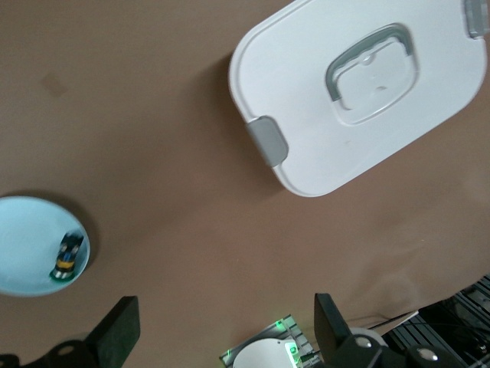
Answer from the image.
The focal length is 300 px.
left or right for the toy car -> Confirmed: left.
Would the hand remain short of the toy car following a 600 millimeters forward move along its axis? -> no
